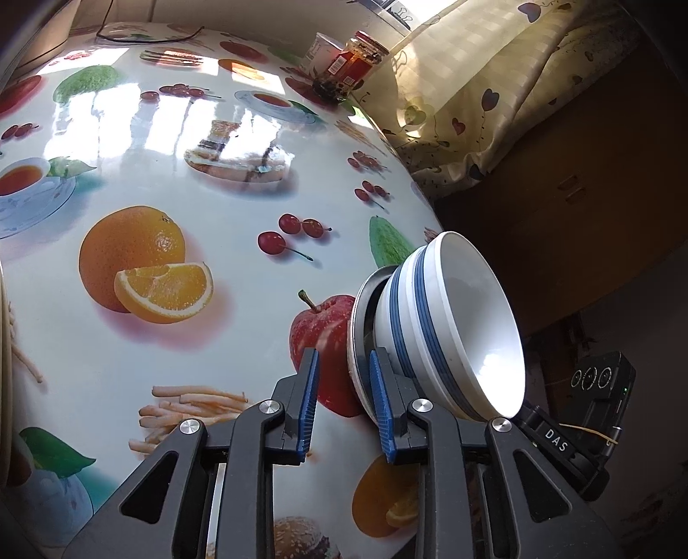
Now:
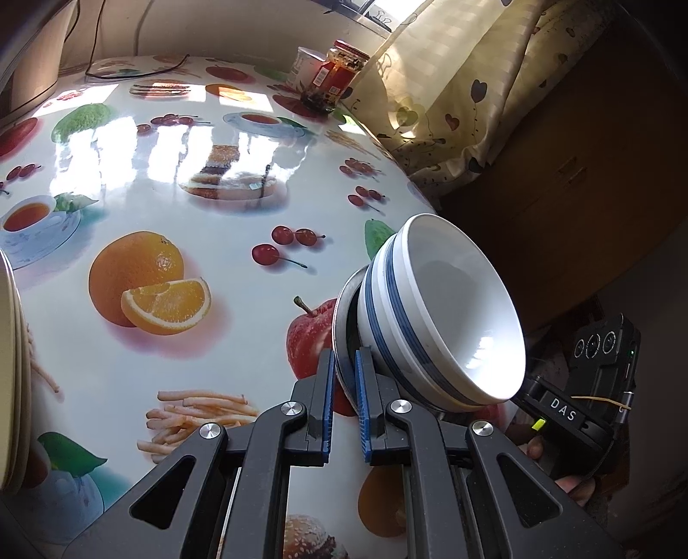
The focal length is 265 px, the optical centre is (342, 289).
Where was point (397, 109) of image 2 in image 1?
[406, 106]
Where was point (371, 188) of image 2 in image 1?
[377, 184]
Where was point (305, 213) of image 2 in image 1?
[313, 203]
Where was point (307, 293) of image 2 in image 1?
[312, 288]
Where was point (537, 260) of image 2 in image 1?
[525, 272]
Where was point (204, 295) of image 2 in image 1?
[206, 282]
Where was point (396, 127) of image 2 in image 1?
[402, 125]
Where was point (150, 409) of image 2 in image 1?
[143, 405]
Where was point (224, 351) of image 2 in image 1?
[225, 344]
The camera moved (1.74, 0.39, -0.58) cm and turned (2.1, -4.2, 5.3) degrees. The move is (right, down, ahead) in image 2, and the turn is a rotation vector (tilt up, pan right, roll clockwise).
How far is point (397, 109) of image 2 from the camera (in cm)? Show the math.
Match in image 1: (406, 106)
Lens distortion: too large to triangulate
Depth by eye ≈ 49.6 cm
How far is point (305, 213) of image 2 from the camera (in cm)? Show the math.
Match in image 1: (313, 203)
Lens distortion: small
Corrected for the turn = (313, 203) rotated by (-2.1, 4.2, -5.3) degrees = (325, 216)
Disparity in x = 325 - 305 = 20 px
Pixels from centre = 325 - 342 = -17 px
Depth = (focal length * move right - pixels from centre * move ahead) / disparity = (265 * 1.74 - (-17) * (-0.58)) / 20 = (461.1 - 9.86) / 20 = 451.24 / 20 = 22.6 cm
